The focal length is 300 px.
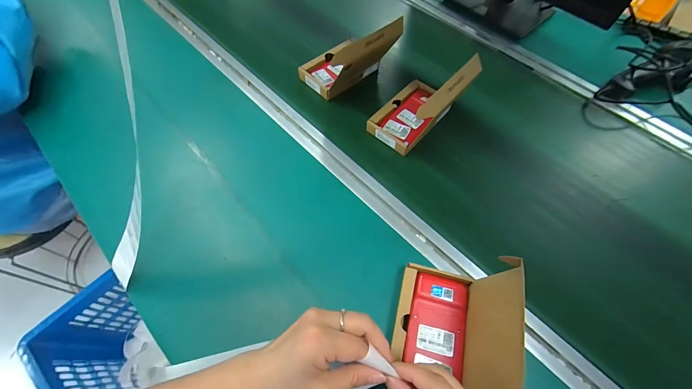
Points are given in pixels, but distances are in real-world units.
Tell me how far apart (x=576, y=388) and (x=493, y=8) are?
70.4 cm

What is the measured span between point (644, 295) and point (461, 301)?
0.229 m

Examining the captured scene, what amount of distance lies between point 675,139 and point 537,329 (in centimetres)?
45.9

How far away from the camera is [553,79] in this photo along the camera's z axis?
1.820 feet

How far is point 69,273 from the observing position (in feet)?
3.640

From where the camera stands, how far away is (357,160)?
0.480 m

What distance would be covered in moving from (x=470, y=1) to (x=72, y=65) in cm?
79.3

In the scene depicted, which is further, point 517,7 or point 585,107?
point 517,7

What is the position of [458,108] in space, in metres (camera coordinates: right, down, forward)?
(0.223, -0.171, 0.596)

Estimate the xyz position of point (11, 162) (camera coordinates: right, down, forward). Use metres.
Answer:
(-0.614, -0.059, 0.553)

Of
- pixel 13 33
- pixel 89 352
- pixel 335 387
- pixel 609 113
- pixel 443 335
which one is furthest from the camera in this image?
pixel 89 352

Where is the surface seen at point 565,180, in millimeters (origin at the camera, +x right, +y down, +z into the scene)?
(365, -23, 503)

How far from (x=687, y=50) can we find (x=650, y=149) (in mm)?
182

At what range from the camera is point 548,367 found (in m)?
0.340

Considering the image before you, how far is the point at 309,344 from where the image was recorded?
226mm

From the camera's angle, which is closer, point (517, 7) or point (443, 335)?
point (443, 335)

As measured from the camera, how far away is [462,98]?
0.591 metres

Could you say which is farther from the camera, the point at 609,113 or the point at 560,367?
the point at 609,113

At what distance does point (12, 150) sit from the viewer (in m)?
0.545

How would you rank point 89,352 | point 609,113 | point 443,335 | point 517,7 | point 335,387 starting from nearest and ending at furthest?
point 335,387 < point 443,335 < point 609,113 < point 517,7 < point 89,352

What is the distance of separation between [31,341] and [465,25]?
1160 mm

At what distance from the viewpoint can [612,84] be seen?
1.737 feet

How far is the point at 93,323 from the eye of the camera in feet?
2.525
